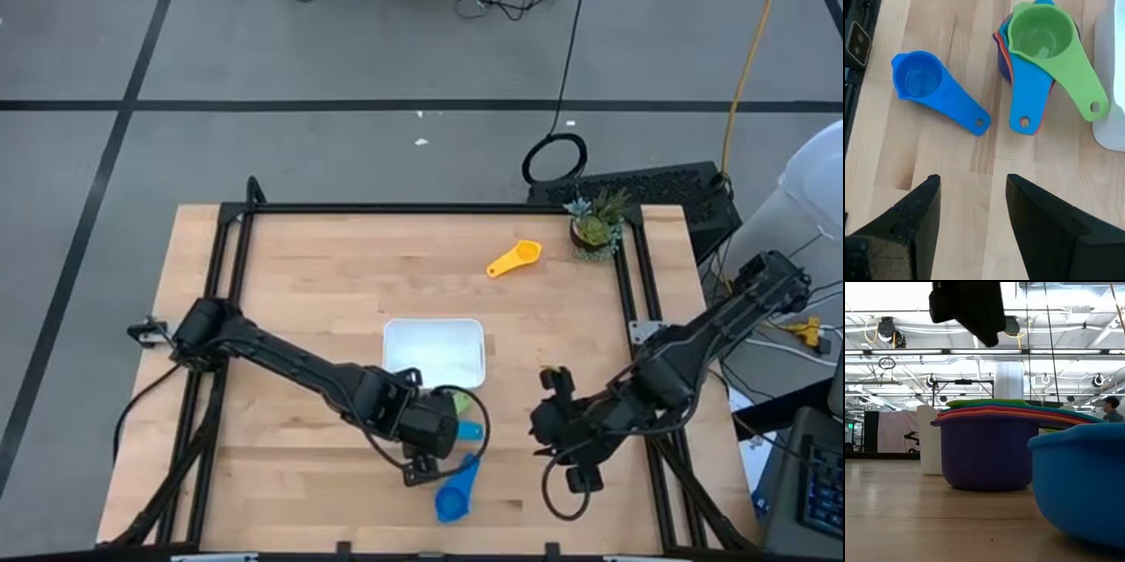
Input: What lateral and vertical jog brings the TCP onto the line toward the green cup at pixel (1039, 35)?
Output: Approximately 9.2 cm right and 6.9 cm up.
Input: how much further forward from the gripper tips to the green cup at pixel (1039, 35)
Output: Something like 21.0 cm.
